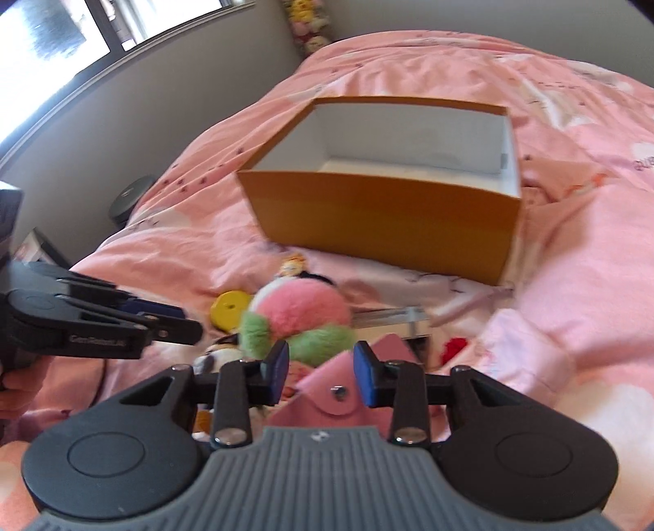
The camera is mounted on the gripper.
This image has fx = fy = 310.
Input: If each were laid down on its own shelf, which would need the shorter shelf, the pink pompom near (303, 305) or the orange-edged box near (414, 183)?
Output: The pink pompom
Input: Claim one says the orange-edged box near (414, 183) is the smaller object; claim two says the pink pompom is the smaller object. Which is right, claim two or claim one?
Output: Claim two
